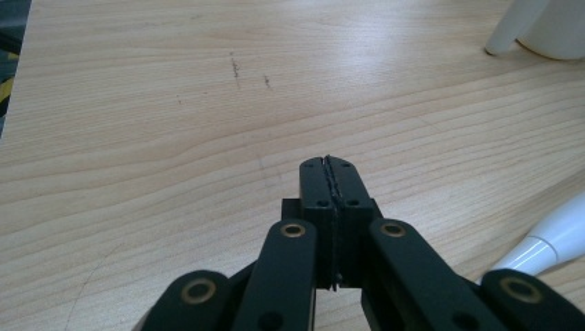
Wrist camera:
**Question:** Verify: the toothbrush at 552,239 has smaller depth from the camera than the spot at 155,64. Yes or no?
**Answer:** yes

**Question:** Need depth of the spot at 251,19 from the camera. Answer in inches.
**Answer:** That's 10.4 inches.

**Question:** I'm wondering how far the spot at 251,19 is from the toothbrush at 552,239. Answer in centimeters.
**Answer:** I'd say 26.2 centimeters.

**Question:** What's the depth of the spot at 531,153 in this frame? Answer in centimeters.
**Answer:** Its depth is about 20.2 centimeters.

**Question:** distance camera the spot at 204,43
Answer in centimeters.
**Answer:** Estimated at 24.3 centimeters.

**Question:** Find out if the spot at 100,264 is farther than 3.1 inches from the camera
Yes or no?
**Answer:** yes

